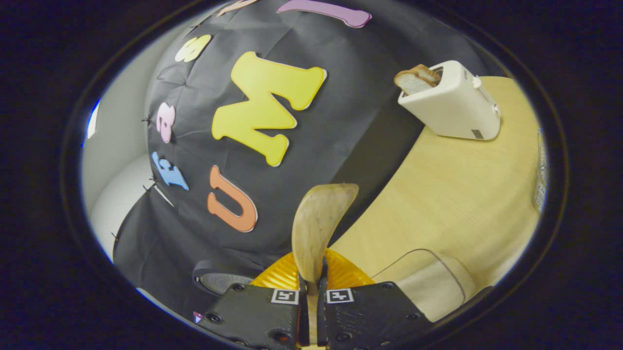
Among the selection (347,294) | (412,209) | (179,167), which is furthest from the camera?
(179,167)

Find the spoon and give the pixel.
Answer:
[319, 228]

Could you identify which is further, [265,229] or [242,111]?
[265,229]

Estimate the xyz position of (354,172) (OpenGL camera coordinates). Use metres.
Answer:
(0.145, 0.063, -0.493)

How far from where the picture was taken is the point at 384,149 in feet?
1.442

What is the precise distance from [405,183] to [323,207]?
0.433 m

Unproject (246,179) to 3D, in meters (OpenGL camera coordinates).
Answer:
(-0.240, 0.044, -0.583)

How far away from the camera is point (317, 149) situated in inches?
18.47

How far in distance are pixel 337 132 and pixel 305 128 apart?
9.3 centimetres

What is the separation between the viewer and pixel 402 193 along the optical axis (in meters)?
0.407

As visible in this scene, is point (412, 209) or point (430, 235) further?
point (412, 209)

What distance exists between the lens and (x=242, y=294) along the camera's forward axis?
2.41 inches

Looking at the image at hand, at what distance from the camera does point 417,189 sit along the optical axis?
1.162 ft

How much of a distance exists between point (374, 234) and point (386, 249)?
8.5 cm

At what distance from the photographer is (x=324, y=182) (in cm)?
52.3

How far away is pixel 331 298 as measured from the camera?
6.3 cm

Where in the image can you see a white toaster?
(455,104)

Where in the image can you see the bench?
[458, 184]

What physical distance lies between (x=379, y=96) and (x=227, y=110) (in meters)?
0.483

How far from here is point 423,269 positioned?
0.713 feet
